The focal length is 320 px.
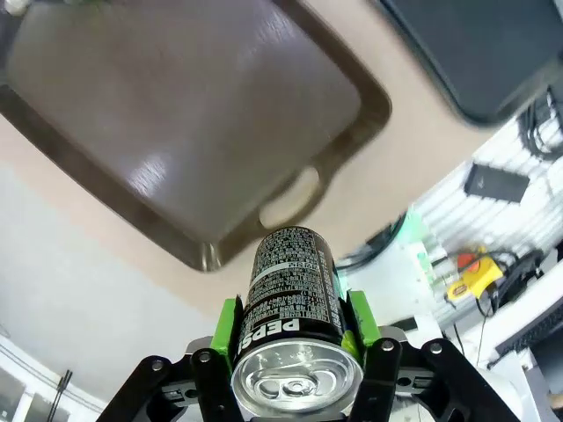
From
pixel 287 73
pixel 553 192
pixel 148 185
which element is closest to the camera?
pixel 287 73

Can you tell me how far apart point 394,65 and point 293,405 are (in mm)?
291

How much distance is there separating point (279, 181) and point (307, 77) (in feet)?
0.371

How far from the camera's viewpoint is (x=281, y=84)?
0.900 feet

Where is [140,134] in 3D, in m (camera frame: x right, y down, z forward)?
(-0.152, -0.096, 0.294)

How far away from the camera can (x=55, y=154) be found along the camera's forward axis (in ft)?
0.923

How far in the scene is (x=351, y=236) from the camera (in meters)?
0.386

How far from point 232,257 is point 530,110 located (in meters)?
0.537

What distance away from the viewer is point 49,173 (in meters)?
0.312

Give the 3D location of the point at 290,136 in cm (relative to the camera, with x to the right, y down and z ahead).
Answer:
(0.3, -9.0, 30.6)

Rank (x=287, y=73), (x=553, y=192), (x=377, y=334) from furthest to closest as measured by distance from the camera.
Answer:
(x=553, y=192) > (x=287, y=73) > (x=377, y=334)

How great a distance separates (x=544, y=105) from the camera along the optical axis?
1.332 ft

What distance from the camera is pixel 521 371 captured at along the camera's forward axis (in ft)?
1.893

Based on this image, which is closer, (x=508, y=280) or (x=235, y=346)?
(x=235, y=346)

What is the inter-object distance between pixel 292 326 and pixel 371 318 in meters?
0.032

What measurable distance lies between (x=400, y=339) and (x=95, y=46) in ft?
1.116

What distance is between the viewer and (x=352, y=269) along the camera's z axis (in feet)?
1.797

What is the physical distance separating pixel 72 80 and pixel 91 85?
2.6 cm

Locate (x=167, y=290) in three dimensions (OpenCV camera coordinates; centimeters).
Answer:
(-17.4, 9.1, 43.1)

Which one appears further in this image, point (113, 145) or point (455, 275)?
point (455, 275)

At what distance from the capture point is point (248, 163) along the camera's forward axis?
322mm

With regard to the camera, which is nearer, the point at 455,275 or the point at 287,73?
the point at 287,73

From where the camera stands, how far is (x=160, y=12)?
0.224 m
